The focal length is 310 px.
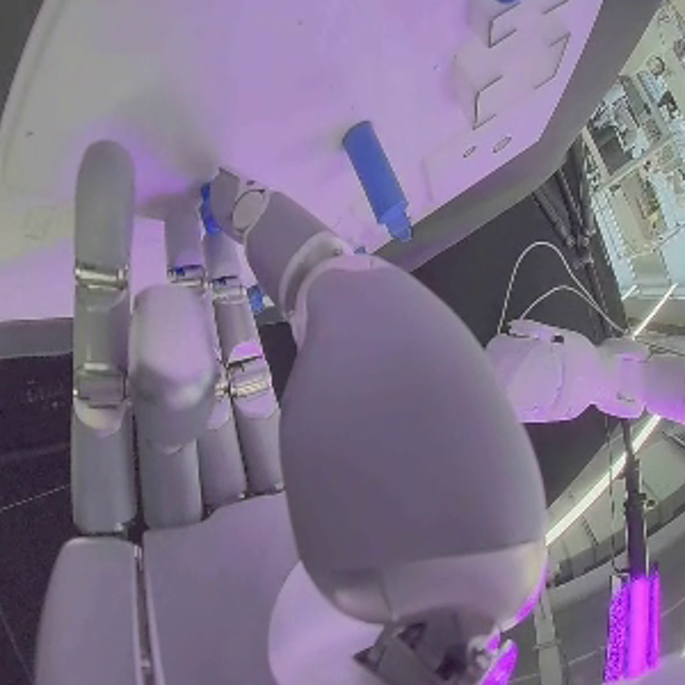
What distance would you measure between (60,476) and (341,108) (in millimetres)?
754

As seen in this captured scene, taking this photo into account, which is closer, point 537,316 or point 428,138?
point 428,138

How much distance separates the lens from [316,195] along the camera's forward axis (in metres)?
0.19

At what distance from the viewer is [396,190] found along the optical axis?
0.13 m

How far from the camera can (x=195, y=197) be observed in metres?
0.13

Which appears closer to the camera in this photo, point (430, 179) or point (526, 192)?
point (430, 179)

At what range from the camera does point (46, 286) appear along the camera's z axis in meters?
0.12

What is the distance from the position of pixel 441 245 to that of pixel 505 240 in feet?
0.71

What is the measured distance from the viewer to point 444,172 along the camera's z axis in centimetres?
25.5

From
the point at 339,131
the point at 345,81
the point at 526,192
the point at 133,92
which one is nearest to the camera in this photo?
the point at 133,92

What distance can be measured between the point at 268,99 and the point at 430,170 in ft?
0.58

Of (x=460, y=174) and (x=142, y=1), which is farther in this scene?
(x=460, y=174)

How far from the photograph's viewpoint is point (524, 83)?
5.55 inches

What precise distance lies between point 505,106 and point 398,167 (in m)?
0.09

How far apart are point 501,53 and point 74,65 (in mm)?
176

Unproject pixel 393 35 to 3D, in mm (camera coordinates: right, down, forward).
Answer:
(25, -100, 101)

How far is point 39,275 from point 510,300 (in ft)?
2.88

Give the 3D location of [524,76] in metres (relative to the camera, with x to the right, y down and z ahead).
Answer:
(0.110, -0.118, 0.135)

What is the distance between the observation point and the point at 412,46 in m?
0.11

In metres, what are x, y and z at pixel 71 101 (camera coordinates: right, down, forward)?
(-0.078, -0.056, 0.056)

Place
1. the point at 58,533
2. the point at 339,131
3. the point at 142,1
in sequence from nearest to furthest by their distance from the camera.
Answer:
the point at 142,1, the point at 339,131, the point at 58,533

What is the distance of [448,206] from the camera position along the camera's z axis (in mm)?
408

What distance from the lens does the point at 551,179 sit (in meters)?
0.71
